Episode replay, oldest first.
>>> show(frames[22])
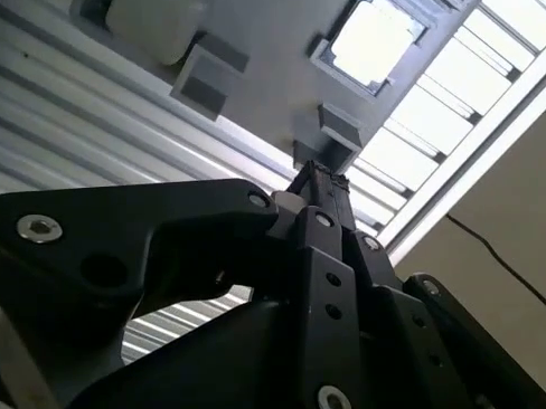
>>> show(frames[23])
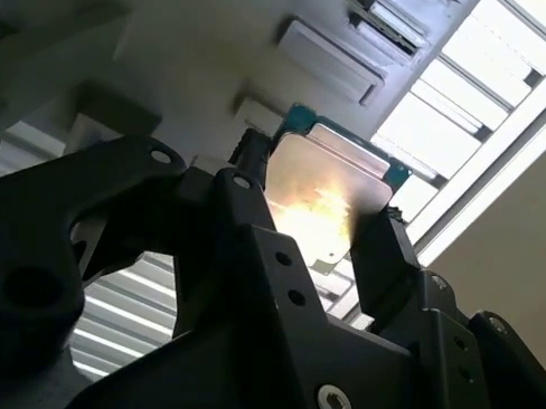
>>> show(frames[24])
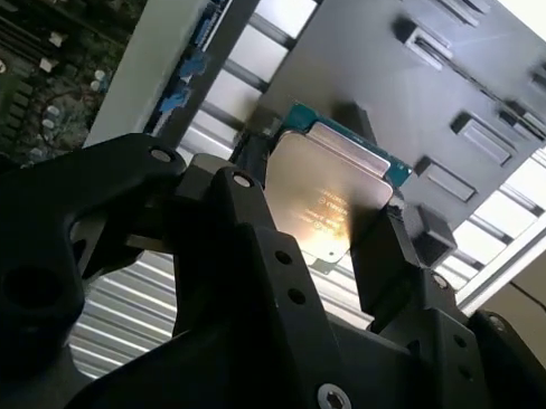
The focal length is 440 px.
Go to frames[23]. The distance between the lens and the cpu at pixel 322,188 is 13.9 centimeters.
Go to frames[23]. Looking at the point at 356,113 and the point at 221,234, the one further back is the point at 356,113.
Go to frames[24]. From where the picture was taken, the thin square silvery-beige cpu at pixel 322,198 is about 14.3 centimeters away.
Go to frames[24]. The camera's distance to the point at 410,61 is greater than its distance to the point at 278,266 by 24.7 centimeters.
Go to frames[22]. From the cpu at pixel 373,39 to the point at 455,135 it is 10.8 centimeters.
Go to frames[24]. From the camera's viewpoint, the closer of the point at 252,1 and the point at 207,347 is the point at 207,347.
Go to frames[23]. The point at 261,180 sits 12.0 centimeters from the camera.
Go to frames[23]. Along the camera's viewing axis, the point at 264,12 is 22.4 centimeters out.
